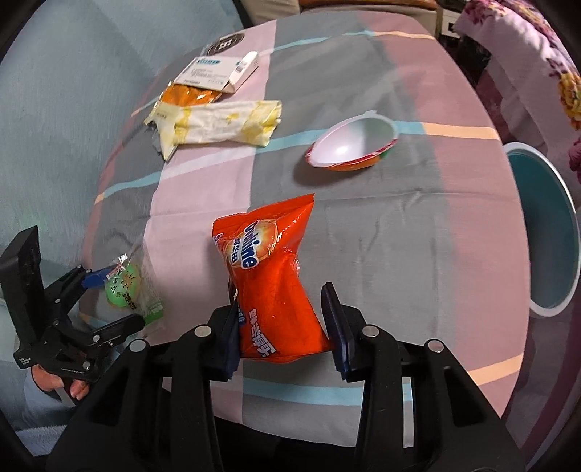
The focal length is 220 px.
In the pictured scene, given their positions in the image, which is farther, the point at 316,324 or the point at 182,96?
the point at 182,96

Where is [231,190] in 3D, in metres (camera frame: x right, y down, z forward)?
(-0.050, -0.039, 0.194)

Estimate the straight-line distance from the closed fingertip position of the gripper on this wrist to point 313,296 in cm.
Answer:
2.8

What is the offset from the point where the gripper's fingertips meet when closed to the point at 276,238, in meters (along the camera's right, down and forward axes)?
(-0.006, -0.035, -0.031)

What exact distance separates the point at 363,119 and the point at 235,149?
125mm

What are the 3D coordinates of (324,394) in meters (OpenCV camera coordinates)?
(0.027, 0.114, 0.127)

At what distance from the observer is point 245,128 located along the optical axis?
18.9 cm

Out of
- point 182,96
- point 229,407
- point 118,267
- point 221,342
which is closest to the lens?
point 221,342

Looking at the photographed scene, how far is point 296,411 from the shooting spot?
0.128 metres

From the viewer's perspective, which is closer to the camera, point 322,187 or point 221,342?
point 221,342

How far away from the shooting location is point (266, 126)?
18.8 cm

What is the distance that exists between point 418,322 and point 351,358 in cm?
9.0

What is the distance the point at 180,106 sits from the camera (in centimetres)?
24.5

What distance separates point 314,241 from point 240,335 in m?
0.091

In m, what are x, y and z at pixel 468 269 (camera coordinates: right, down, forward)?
(0.130, 0.025, 0.120)

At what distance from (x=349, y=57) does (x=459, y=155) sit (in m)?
0.177

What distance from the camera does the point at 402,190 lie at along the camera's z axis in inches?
5.88

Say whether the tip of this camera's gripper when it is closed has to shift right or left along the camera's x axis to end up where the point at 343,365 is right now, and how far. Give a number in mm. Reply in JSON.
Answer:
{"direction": "right", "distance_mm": 18}

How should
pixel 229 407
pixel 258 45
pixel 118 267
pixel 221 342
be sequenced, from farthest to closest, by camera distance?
pixel 258 45
pixel 118 267
pixel 229 407
pixel 221 342

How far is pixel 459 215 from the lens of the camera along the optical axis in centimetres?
13.1

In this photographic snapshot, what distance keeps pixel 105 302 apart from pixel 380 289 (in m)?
0.321

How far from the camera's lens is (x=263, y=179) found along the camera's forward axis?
7.37 inches

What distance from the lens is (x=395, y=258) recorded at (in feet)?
0.458

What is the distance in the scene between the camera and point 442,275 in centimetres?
12.6

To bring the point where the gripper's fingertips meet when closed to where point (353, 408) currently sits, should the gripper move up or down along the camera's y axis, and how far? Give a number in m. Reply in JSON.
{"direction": "down", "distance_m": 0.087}

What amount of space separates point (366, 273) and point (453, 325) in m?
0.078

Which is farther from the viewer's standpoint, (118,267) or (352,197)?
(118,267)
